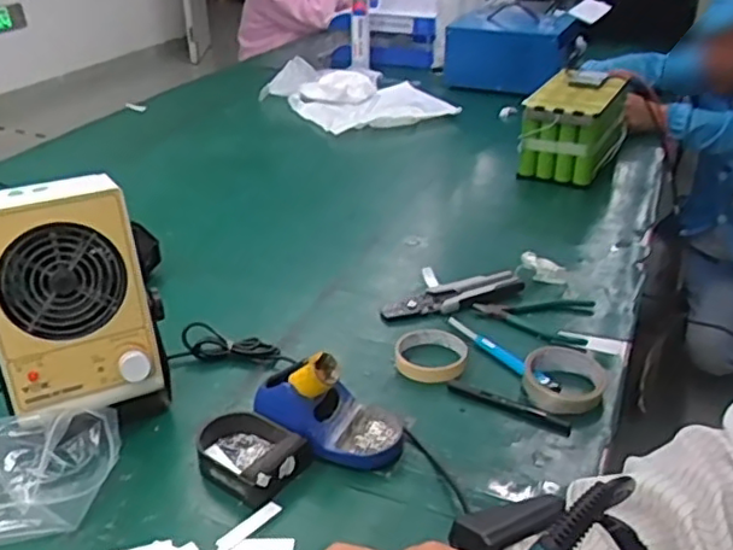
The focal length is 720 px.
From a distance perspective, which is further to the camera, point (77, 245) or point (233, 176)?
point (233, 176)

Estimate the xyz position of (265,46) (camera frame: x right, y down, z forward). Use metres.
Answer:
(-0.352, -0.800, 2.528)

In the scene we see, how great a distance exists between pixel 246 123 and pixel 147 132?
209 millimetres

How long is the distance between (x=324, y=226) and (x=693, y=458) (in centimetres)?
80.3

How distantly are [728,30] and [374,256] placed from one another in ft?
3.850

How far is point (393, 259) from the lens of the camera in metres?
1.081

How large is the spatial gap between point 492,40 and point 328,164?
26.90 inches

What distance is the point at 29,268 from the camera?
0.656m

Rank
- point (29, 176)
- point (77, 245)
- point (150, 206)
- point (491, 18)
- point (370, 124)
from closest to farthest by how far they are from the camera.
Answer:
point (77, 245)
point (150, 206)
point (29, 176)
point (370, 124)
point (491, 18)

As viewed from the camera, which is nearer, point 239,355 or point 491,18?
point 239,355

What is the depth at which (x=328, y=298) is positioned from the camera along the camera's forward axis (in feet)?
3.100

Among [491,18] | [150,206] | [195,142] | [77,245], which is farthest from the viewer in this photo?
[491,18]

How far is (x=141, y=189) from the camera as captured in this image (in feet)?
3.875

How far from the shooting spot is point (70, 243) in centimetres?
66.2

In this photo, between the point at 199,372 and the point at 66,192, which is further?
the point at 199,372

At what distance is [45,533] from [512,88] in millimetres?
1484

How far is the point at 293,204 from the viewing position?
47.97 inches

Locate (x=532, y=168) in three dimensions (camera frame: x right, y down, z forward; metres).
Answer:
(0.302, -0.195, 1.318)

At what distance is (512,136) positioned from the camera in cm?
156.5

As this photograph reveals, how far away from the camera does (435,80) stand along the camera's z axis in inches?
71.73

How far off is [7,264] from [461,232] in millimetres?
714

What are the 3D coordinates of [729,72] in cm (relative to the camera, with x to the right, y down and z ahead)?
(87.4, -48.5, 173.6)

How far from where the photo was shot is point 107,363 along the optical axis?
0.701 metres
